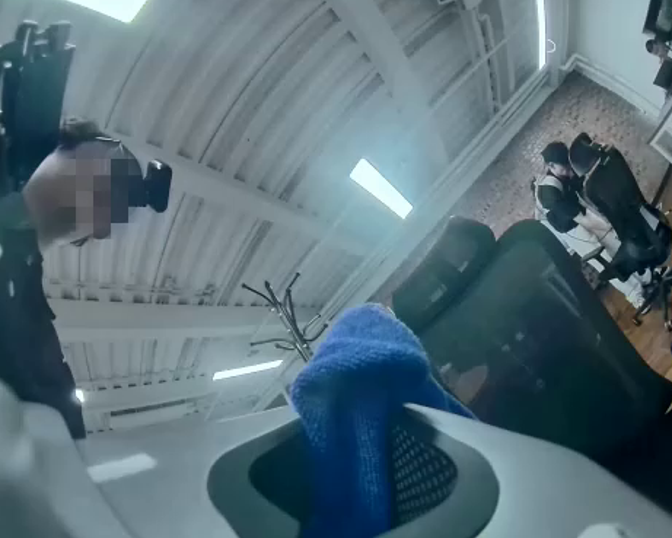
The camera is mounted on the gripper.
* **measured depth of the spot at <319, 429>:** 8 cm
* **the cloth z distance from camera:** 8 cm
* **the spot at <366, 408> depth estimate:** 8 cm
